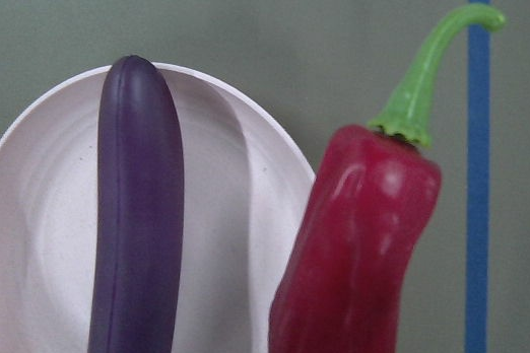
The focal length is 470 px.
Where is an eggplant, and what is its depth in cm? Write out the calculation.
Pixel: (139, 130)
Endpoints: (97, 213), (182, 218)
Size in the image = √((182 − 97)² + (218 − 213)²) = 85 px
Physical size ≈ 3.8 cm
Depth = focal length × physical size / size in the image = 470 × 3.8 / 85 = 21.0 cm
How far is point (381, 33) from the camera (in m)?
0.242
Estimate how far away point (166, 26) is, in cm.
26.5
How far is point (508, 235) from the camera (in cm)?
22.9
